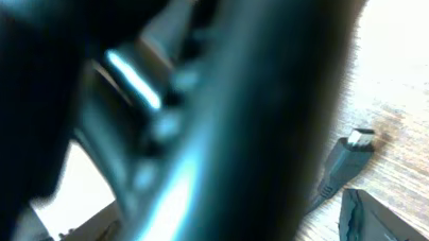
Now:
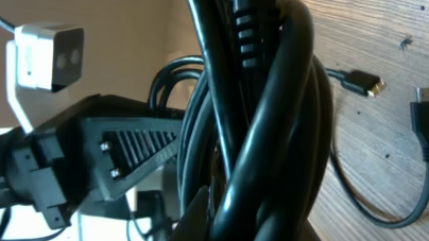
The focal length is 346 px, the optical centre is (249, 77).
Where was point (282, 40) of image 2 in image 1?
moved
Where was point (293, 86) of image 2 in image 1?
moved
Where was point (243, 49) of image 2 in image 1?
moved
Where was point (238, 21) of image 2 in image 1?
moved
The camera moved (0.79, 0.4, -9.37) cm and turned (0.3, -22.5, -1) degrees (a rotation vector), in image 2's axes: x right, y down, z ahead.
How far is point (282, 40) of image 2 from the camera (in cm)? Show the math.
Match in image 1: it moved, so can't triangulate
Depth by eye ≈ 7.0 cm
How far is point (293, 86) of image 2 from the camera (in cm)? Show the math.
Match in image 1: it moved, so can't triangulate
Depth by eye ≈ 6.4 cm
